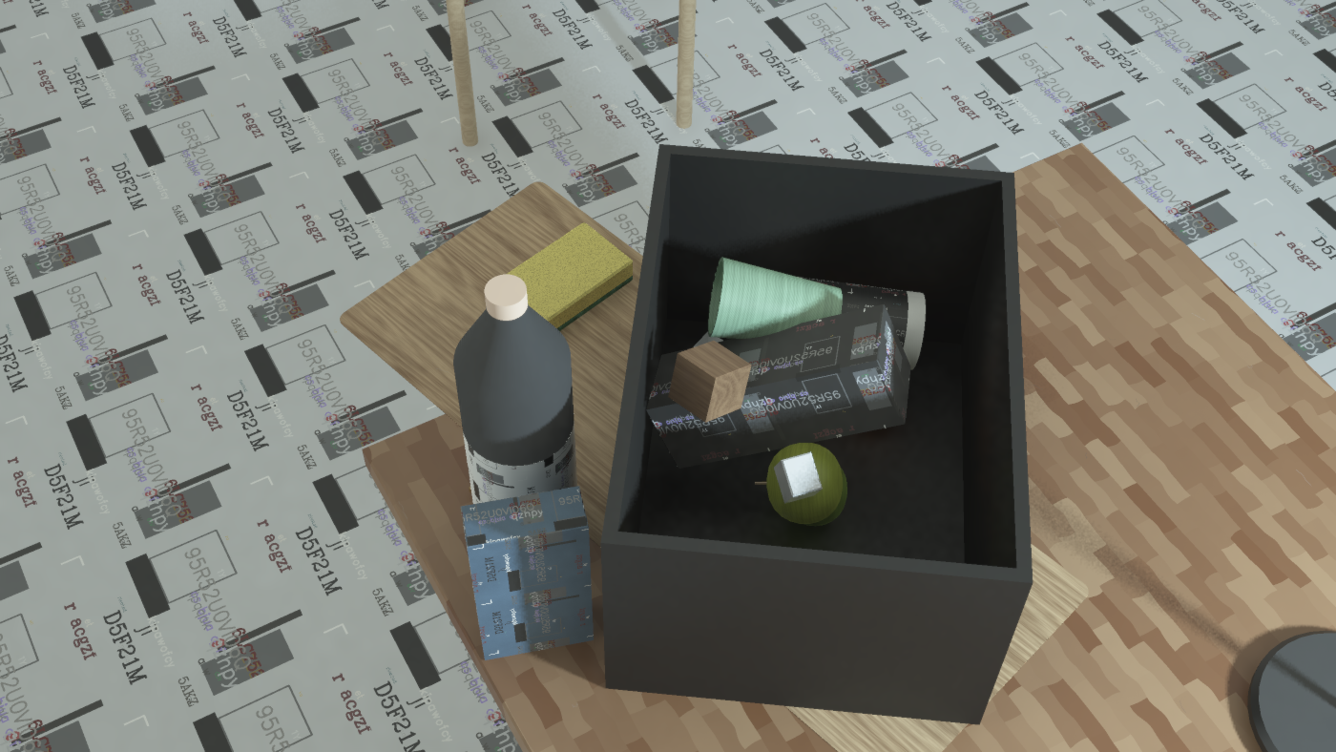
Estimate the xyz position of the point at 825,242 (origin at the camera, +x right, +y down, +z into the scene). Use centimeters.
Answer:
(14.0, -11.8, 143.6)

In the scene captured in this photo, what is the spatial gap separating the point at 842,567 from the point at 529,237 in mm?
610

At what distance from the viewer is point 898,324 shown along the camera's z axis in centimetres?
138.4

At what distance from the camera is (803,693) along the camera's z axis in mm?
1277

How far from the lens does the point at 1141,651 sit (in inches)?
52.50

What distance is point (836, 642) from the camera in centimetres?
120.9

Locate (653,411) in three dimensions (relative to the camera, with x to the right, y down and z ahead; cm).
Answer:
(-1.2, 2.9, 132.7)

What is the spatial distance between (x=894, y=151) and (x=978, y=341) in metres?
1.49

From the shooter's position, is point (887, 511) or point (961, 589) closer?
point (961, 589)

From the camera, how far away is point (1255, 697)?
4.239ft

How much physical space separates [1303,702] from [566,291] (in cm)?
73.0

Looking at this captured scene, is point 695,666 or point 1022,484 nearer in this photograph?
point 1022,484

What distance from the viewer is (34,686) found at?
86.36 inches

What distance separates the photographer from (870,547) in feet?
4.55

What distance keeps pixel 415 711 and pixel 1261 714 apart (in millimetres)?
1223

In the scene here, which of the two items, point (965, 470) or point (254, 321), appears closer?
point (965, 470)

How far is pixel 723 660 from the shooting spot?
1.25 metres
